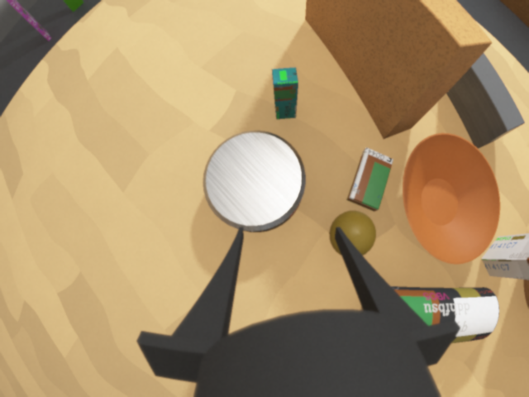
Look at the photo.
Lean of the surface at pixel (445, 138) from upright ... 41 degrees
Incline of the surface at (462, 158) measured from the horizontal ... 42 degrees
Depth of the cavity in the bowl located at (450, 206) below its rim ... 0.032 metres
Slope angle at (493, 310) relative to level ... 18 degrees
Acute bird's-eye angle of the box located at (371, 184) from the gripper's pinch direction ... 68 degrees
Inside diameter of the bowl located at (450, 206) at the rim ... 0.119 metres
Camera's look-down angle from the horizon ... 79 degrees
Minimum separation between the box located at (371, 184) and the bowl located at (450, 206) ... 0.018 metres
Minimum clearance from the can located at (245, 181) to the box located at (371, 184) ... 0.041 metres
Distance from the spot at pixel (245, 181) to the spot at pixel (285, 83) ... 0.084 metres
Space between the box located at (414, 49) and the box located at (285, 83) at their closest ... 0.069 metres
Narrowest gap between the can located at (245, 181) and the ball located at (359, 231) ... 0.032 metres
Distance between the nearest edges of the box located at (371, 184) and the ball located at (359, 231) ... 0.011 metres
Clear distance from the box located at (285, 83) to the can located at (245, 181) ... 0.028 metres
